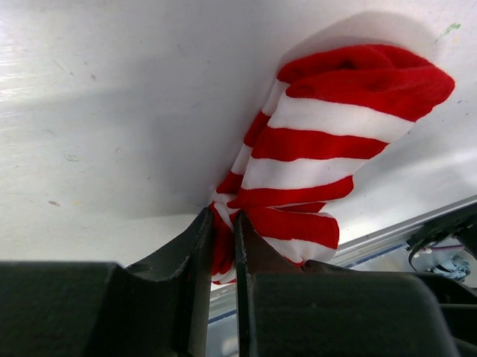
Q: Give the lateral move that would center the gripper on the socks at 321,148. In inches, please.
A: right 1.7
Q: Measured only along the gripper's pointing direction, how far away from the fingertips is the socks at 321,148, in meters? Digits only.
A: 0.013
